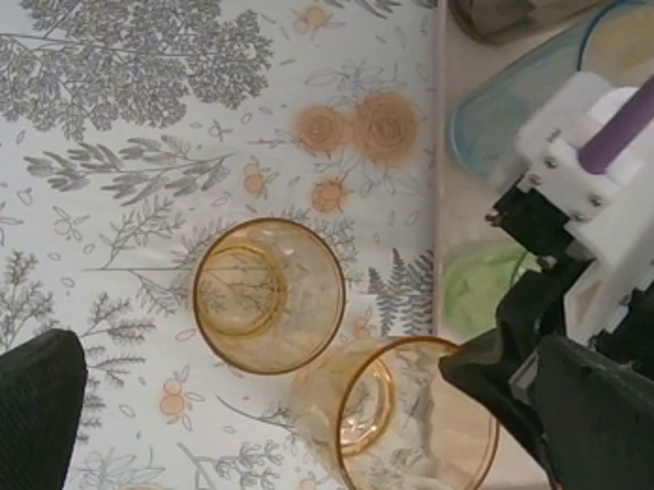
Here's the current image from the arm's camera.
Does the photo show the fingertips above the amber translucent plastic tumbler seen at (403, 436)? yes
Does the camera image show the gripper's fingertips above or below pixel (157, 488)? above
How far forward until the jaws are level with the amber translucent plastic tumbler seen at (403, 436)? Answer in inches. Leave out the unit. 4.8
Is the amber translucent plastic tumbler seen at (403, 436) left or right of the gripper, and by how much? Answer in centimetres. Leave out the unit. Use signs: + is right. +5.9
